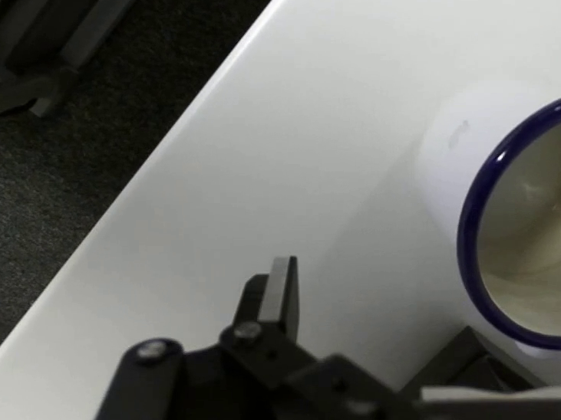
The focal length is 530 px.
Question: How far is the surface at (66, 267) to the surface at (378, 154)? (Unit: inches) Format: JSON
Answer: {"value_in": 6.0}

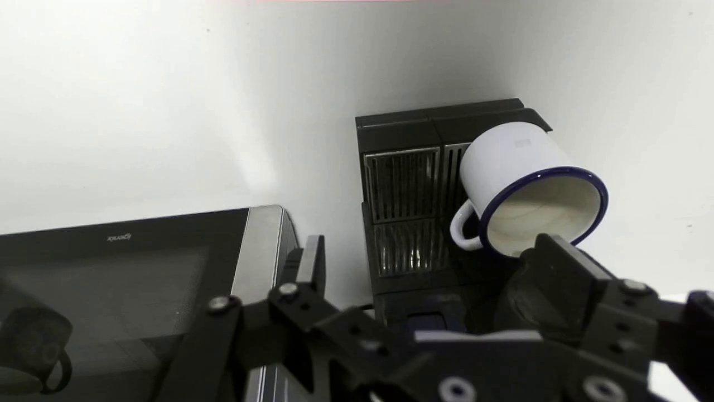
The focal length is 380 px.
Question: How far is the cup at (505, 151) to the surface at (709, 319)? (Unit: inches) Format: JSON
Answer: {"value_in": 8.1}

